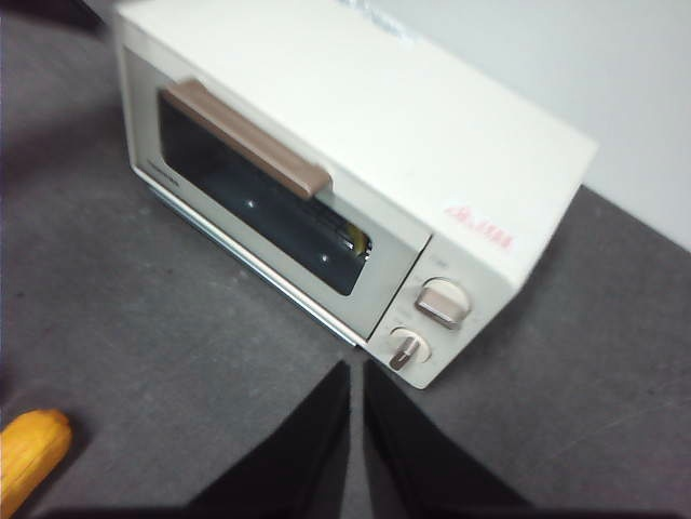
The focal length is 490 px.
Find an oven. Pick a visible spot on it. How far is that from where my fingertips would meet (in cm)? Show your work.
Where the fingertips would meet: pixel (357, 375), depth ~ 12.3 cm
Oven: pixel (355, 130), depth ~ 34.6 cm
Ahead = object depth - fingertip depth = 34.6 - 12.3 = 22.3 cm
Right of the fingertips ~ 0.0 cm
Down from the fingertips ~ -12.1 cm
Total distance = sqrt(ahead**2 + right**2 + down**2) = sqrt(22.3**2 + 0.0**2 + (-12.1)**2) = 25.4 cm
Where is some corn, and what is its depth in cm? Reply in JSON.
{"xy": [26, 453], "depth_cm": 31.9}
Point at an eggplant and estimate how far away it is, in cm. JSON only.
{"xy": [353, 243], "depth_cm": 37.3}
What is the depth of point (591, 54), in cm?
63.1
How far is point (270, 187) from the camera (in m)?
0.39
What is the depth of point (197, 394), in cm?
40.9
